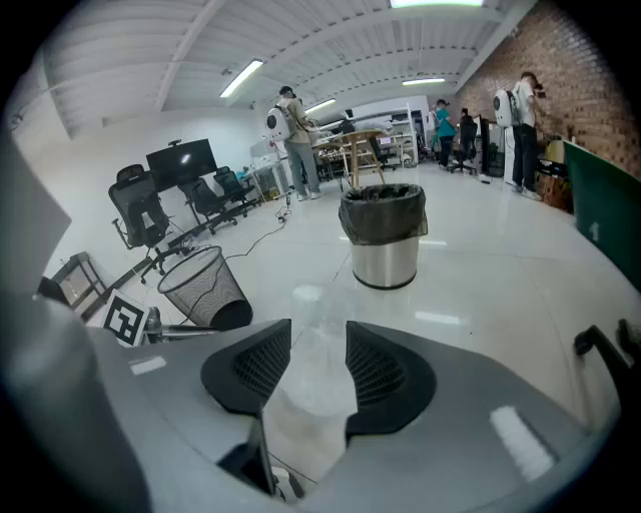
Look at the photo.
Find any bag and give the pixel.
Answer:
(311, 312)
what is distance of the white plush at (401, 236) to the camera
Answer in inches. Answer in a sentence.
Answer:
There isn't a white plush in this view.
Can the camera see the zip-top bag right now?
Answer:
No.
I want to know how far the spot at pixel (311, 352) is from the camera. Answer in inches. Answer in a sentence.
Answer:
I'd estimate 13.9 in.
